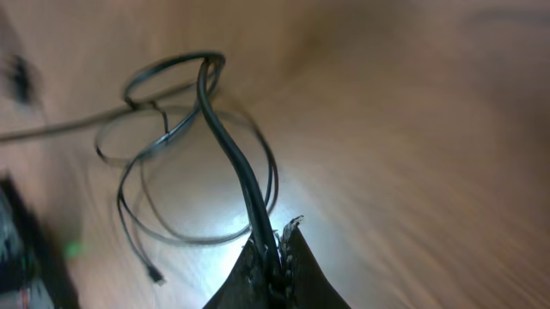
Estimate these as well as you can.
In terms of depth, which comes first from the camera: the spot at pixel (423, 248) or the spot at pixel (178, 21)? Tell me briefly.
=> Going with the spot at pixel (423, 248).
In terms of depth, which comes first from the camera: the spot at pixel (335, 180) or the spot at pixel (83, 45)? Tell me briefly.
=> Going with the spot at pixel (335, 180).
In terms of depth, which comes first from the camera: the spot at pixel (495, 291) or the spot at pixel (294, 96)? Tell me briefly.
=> Going with the spot at pixel (495, 291).
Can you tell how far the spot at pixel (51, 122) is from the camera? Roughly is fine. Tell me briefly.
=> Its depth is about 0.50 m.
